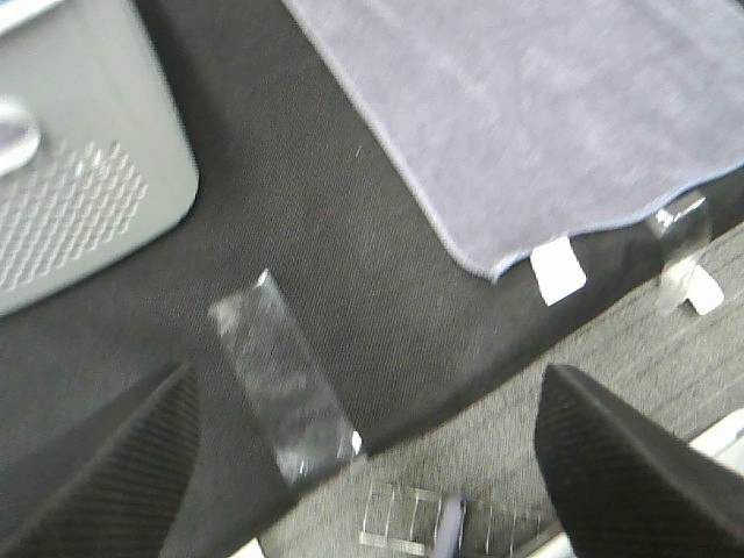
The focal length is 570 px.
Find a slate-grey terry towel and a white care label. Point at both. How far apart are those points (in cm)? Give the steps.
Slate-grey terry towel: pixel (536, 121), depth ~ 43.4 cm
White care label: pixel (556, 267), depth ~ 37.8 cm
Difference across the image ~ 10.9 cm
Depth difference = 43.4 - 37.8 = 5.6 cm
Distance = sqrt(difference across the image**2 + depth difference**2) = sqrt(10.9**2 + 5.6**2) = 12.3 cm
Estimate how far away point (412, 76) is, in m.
0.459
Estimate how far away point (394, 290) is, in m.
0.376
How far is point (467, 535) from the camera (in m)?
1.057
